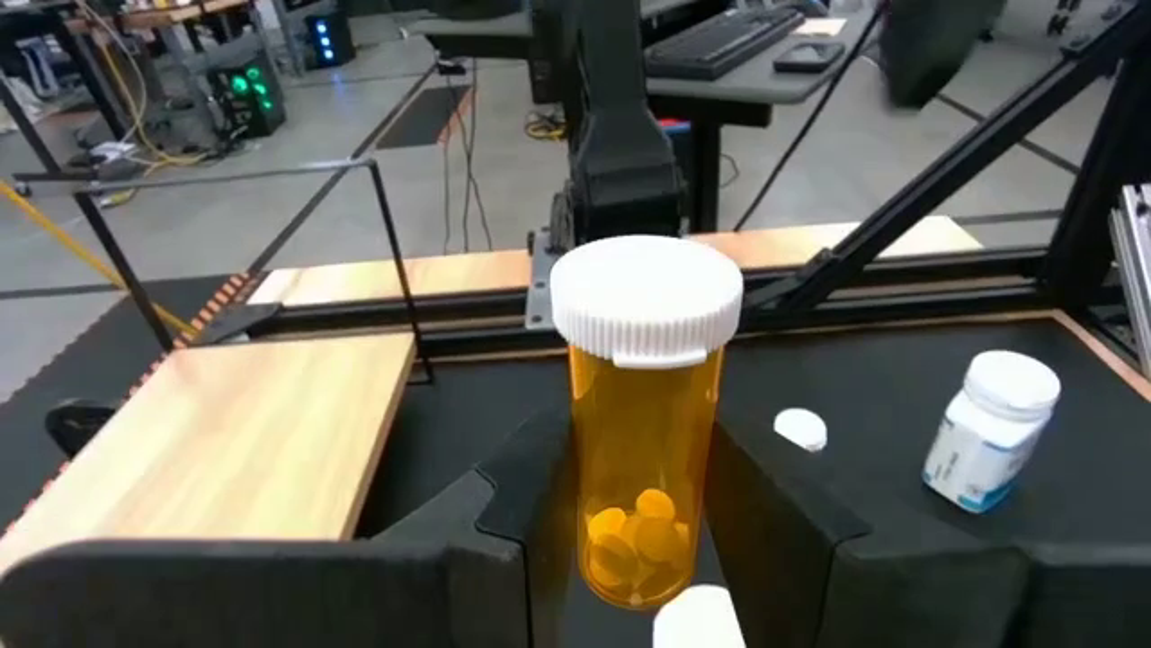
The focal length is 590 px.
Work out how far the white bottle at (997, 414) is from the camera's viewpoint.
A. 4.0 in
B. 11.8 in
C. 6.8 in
B. 11.8 in
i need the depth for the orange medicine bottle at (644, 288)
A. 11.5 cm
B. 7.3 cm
B. 7.3 cm
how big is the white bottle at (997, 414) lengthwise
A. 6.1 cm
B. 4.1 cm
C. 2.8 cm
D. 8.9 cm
D. 8.9 cm
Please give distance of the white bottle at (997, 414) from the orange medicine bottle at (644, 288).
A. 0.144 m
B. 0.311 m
B. 0.311 m
